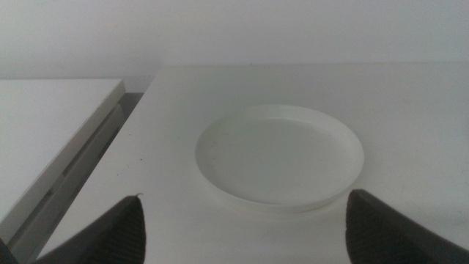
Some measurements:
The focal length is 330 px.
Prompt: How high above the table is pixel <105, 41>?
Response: Its height is 0.053 m.

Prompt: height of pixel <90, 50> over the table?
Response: Its height is 0.037 m.

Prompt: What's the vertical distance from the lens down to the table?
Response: The camera is at 0.242 m.

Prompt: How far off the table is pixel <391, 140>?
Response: Its height is 0.000 m.

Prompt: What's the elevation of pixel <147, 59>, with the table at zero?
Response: Its height is 0.017 m.

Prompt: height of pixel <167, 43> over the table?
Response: Its height is 0.047 m.

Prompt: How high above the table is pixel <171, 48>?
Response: Its height is 0.037 m.

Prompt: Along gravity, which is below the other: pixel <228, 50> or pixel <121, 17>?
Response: Pixel <228, 50> is lower.

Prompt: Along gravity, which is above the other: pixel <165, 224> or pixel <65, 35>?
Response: It's pixel <65, 35>.

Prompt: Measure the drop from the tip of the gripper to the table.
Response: The tips are 0.149 m up.

